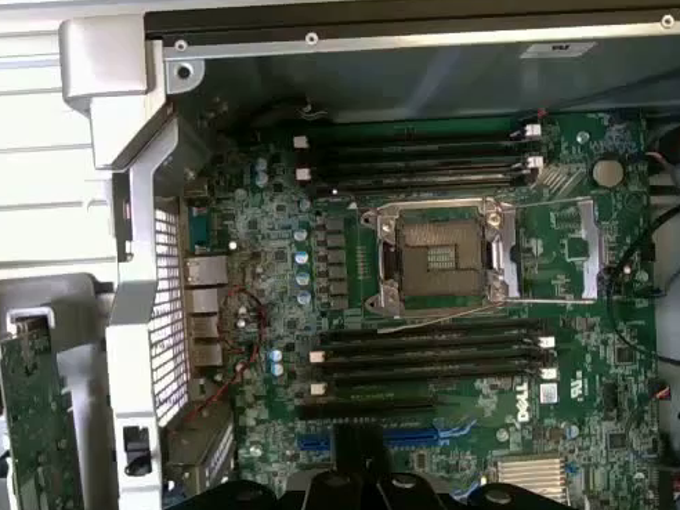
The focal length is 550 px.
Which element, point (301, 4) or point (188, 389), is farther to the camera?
point (188, 389)

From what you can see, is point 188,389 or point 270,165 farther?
point 270,165

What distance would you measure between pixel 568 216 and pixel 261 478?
0.883ft

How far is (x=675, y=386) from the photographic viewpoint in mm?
384

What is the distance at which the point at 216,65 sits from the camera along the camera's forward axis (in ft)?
0.71

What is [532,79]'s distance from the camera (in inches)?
11.81

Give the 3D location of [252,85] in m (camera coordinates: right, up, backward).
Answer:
(-0.041, 0.080, -0.257)

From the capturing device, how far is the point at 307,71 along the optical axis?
242 millimetres

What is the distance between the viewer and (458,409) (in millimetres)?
362

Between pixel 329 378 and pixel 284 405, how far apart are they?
36mm

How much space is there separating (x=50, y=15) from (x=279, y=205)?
0.21 meters

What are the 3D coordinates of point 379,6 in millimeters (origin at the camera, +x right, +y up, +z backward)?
(15, 94, -211)

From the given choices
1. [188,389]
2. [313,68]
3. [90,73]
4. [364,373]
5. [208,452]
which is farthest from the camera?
[364,373]

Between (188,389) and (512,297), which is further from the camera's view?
(512,297)

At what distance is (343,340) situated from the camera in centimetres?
35.5

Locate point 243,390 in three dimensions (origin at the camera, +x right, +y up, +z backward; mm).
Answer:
(-64, -90, -355)

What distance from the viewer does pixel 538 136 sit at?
35.1cm

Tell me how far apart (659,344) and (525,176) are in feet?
0.51

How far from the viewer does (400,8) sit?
0.692 ft

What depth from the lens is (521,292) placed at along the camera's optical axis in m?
0.36

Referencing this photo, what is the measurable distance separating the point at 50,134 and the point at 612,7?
0.34 meters

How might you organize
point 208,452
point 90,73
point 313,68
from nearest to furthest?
point 90,73
point 313,68
point 208,452

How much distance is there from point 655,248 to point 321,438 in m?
0.27
